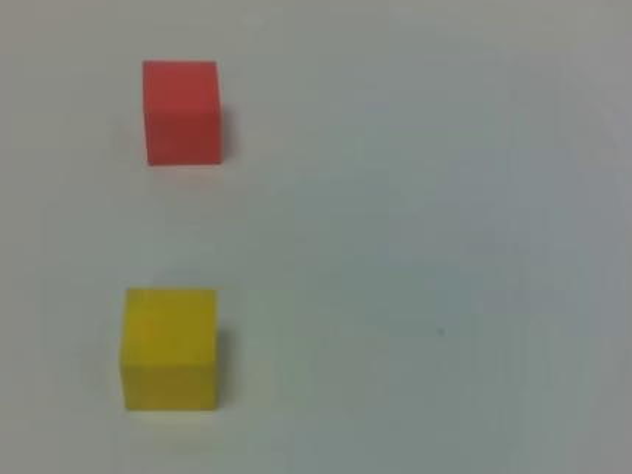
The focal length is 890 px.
width of the red block @ [183, 109]: 4.1 cm
foreground pick, the red block @ [183, 109] vs the yellow block @ [171, 348]: The yellow block
